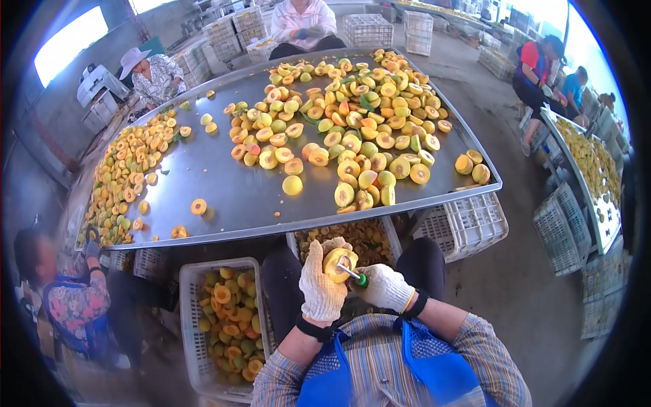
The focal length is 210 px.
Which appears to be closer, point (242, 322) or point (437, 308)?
point (437, 308)

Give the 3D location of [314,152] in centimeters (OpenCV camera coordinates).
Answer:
(-1.2, -14.6, 60.3)

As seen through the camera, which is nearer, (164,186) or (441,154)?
(441,154)

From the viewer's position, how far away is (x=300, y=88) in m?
0.915

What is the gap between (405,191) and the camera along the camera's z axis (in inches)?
24.62

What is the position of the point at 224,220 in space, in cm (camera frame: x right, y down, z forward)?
(-30.5, 6.2, 61.7)

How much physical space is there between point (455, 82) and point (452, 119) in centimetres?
141.9

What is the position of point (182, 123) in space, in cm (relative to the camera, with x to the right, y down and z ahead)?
(-77.8, -44.8, 93.7)

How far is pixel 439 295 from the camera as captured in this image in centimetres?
45.9

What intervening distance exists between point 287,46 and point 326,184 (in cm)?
128.2

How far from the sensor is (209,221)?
63.1cm

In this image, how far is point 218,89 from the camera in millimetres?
1069

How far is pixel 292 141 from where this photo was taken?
728 millimetres

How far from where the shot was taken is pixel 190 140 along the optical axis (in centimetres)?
84.5

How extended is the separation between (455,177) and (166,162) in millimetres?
1235

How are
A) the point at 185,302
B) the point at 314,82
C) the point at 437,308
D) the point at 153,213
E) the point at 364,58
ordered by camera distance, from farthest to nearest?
1. the point at 364,58
2. the point at 314,82
3. the point at 153,213
4. the point at 185,302
5. the point at 437,308

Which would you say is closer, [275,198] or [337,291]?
[337,291]

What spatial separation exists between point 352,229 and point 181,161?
79.5 cm

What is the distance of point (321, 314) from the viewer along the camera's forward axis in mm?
302

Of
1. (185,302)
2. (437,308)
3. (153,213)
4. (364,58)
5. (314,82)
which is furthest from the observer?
(364,58)

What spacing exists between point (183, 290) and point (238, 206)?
429 mm

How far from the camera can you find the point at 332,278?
35.1 cm

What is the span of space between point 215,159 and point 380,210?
64.8cm
